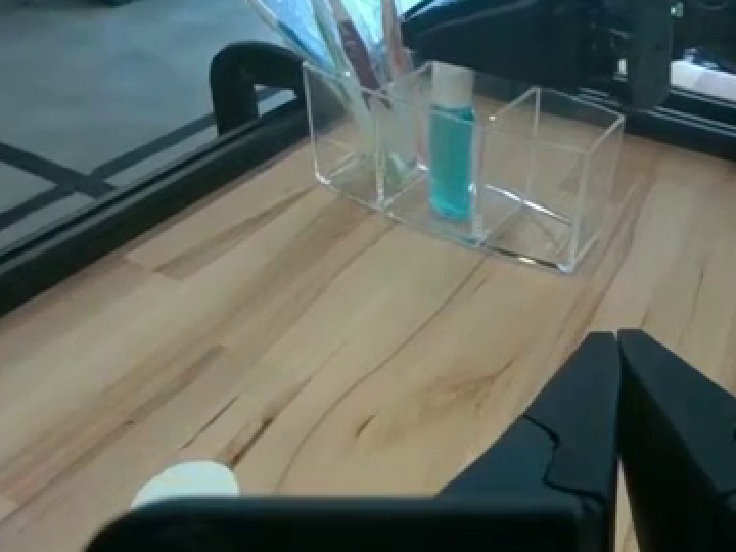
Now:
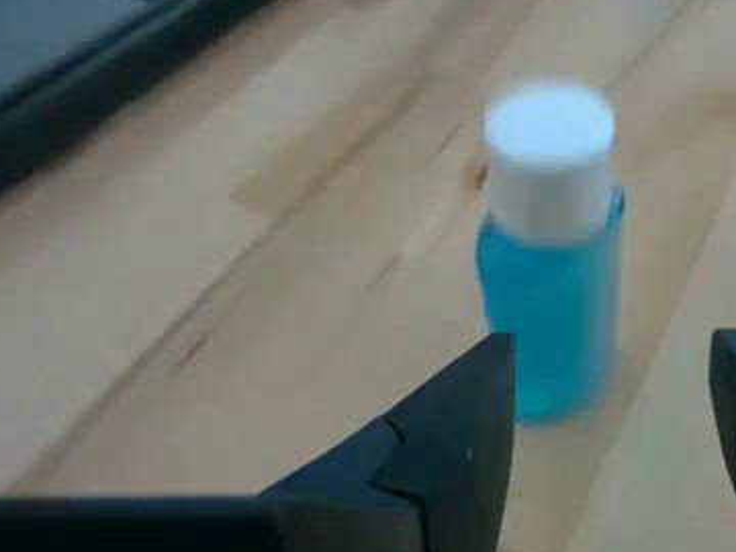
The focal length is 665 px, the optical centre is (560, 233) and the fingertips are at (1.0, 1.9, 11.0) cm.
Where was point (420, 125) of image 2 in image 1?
[197, 399]
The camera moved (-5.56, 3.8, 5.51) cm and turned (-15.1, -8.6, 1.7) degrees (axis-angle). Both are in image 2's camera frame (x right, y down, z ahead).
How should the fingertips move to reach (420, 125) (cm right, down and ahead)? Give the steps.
In image 1: (197, 399)
Lens distortion: small
With the camera's turn undone = (197, 399) rotated by (15.1, 8.6, -1.7) degrees = (328, 224)
Parallax in y = 224 - 125 = 99 px
Pixels from centre = 224 - 233 = -9 px
Depth = (focal length · move down - pixels from centre · move ahead) / parallax = (665 · 3.8 - (-9) · 5.51) / 99 = (2527 - (-49.59)) / 99 = 2576.59 / 99 = 26.0 cm
Right of the camera = (x - centre x) · depth / focal length = (420 - 560) · 26.0 / 665 = -5.5 cm
Down from the camera = (y - centre y) · depth / focal length = (125 - 233) · 26.0 / 665 = -4.2 cm
From the fingertips = (right, down, depth) - fingertips = (-5.5, -4.2, 26.0) - (1.0, 1.9, 11.0) = (-6.5, -6.1, 15.0) cm
Between the fingers? no
